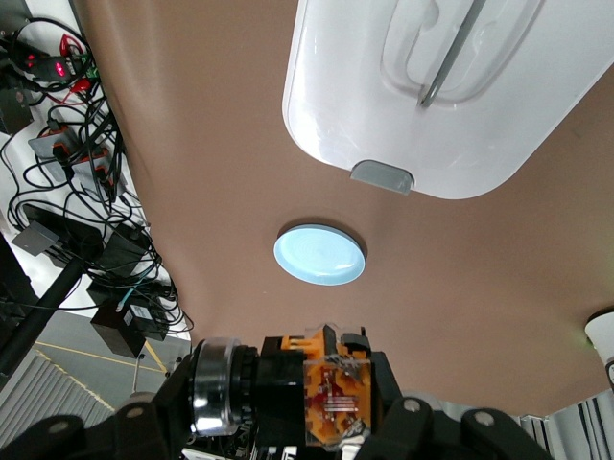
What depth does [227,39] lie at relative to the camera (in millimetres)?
466

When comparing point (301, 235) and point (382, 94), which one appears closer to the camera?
point (382, 94)

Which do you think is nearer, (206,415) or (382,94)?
(206,415)

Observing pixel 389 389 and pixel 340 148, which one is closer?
pixel 389 389

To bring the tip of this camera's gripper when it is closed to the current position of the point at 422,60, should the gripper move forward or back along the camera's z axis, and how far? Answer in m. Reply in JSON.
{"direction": "forward", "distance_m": 0.130}

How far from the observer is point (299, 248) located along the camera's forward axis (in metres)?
0.747

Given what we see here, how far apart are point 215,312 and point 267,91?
2.395 feet

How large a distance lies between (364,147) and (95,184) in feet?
1.701

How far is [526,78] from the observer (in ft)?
0.946

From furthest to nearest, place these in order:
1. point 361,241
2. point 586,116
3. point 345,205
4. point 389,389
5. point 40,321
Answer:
1. point 40,321
2. point 361,241
3. point 345,205
4. point 586,116
5. point 389,389

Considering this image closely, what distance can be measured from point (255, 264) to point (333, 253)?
0.656 ft

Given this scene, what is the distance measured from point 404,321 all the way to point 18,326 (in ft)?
2.861

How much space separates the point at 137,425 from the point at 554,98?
1.155ft

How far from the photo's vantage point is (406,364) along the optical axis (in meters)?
1.072

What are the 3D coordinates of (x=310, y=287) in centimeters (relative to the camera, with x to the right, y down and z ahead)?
(0.3, 13.1, 86.2)

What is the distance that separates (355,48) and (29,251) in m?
0.939

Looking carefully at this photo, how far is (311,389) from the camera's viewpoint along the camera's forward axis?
132mm

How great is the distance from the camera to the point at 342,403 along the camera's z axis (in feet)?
0.433

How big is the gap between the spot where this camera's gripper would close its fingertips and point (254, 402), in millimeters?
34

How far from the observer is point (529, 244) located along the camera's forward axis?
0.624m

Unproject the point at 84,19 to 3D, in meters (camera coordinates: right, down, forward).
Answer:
(-0.297, -0.281, 0.487)

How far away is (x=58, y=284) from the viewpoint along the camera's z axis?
86.8cm

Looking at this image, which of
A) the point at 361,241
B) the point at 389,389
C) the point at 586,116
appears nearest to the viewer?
the point at 389,389

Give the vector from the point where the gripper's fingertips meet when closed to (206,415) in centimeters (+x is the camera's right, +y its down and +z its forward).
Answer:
(-2.5, 0.5, -3.4)

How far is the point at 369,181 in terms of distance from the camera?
0.389 meters

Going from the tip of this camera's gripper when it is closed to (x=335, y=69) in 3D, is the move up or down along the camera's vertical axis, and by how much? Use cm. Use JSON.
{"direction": "up", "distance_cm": 19.7}

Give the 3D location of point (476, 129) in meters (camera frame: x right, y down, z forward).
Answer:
(0.148, -0.090, 0.327)
